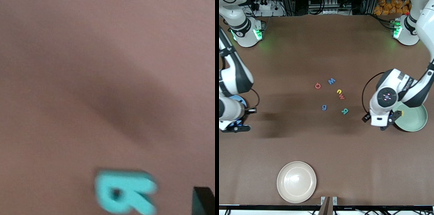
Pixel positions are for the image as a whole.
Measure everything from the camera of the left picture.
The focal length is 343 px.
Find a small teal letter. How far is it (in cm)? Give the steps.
Location: (126, 192)
Opposite edges: (95, 191), (148, 194)
Size in the image = √((148 − 95)² + (194 − 191)²) = 53 px
Actual size ≈ 3.4 cm
Distance from the camera = focal length × actual size / size in the image = 343 × 3.4 / 53 = 22.0 cm
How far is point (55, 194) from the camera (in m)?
0.224
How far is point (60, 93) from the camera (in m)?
0.210
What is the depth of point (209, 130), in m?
0.204
